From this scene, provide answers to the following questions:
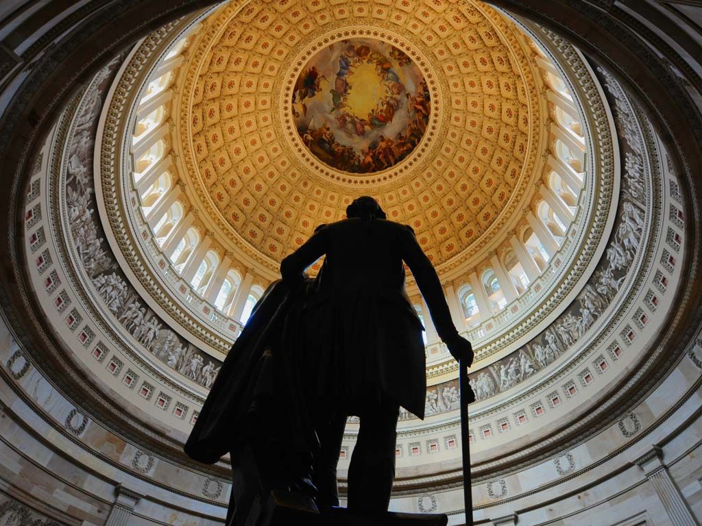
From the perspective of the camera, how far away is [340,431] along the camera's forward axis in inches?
135

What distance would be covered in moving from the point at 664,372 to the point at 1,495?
49.5ft

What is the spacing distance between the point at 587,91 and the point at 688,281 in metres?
6.13

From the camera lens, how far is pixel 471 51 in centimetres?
2595

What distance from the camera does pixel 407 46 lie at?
1077 inches

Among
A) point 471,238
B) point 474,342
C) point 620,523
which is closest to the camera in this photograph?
point 620,523

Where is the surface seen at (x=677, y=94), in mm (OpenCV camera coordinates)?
(5782, -2991, 9305)

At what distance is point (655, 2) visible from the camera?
7.11 metres

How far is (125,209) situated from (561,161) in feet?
56.1

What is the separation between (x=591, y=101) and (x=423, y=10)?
1393 cm

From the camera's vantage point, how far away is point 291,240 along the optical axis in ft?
94.4

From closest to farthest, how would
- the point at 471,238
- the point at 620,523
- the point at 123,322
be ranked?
1. the point at 620,523
2. the point at 123,322
3. the point at 471,238

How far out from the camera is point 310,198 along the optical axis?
98.0 ft

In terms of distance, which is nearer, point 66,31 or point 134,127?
point 66,31

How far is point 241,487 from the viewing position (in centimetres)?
291

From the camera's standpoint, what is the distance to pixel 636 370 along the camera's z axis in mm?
13292

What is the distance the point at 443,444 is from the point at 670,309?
8.53 meters

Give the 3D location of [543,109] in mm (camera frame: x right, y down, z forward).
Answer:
(8364, -6664, 22889)

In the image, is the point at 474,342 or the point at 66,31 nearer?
the point at 66,31

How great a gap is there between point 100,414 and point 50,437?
163 centimetres

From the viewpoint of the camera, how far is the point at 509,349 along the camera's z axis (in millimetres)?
18962

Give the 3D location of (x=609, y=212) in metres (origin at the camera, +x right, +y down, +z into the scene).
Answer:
(8.10, -1.58, 16.45)

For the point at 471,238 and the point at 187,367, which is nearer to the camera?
the point at 187,367
